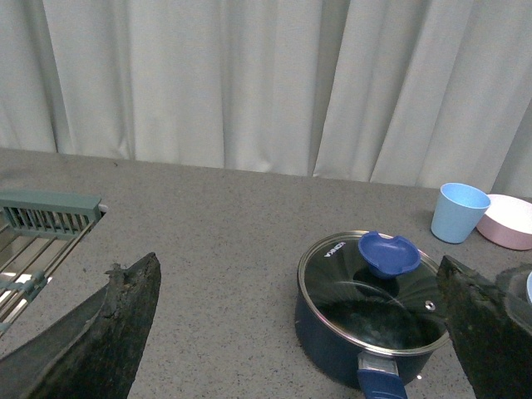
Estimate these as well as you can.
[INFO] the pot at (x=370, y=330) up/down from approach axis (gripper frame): down by 19.6 cm
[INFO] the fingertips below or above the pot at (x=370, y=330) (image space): above
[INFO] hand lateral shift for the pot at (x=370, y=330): right by 9.0 cm
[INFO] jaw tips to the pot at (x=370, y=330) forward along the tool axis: 13.5 cm
